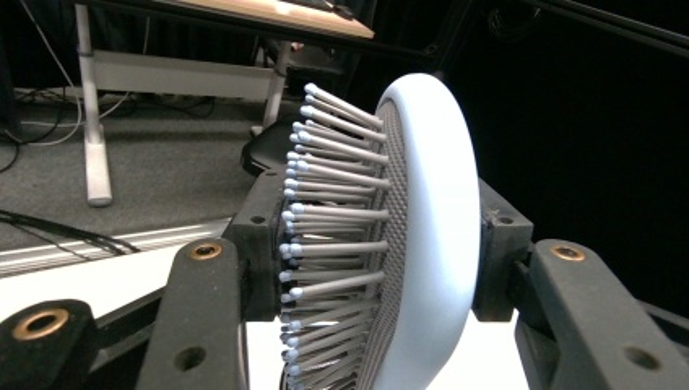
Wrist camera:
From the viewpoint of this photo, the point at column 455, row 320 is 0.07m away.
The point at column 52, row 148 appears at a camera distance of 1.33m.
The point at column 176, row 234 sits 1.20m from the camera.
